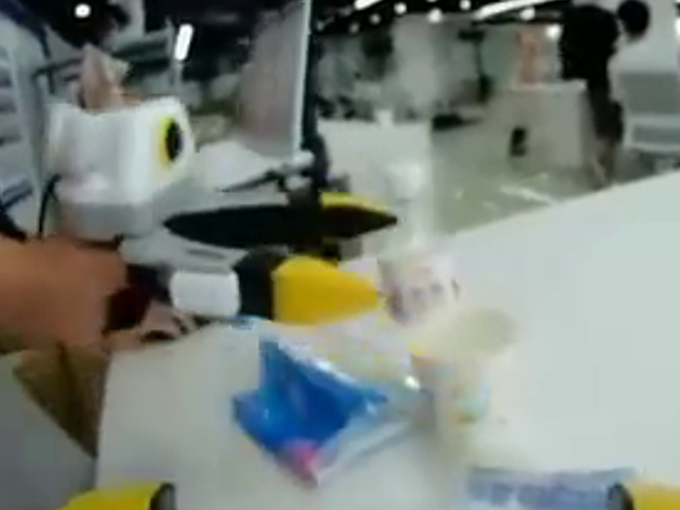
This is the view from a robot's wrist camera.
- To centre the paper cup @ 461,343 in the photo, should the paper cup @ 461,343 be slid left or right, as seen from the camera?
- left
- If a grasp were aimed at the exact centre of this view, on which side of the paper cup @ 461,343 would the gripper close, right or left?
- left
